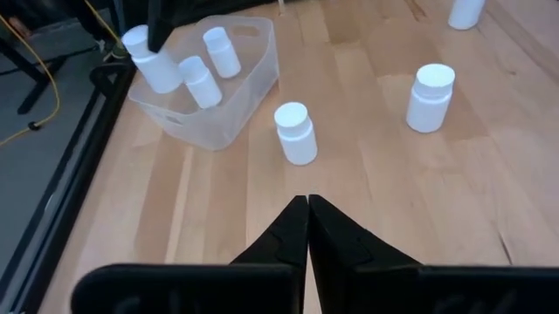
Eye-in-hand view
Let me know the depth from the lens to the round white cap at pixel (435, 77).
11.2 inches.
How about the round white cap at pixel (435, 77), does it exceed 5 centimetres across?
No.
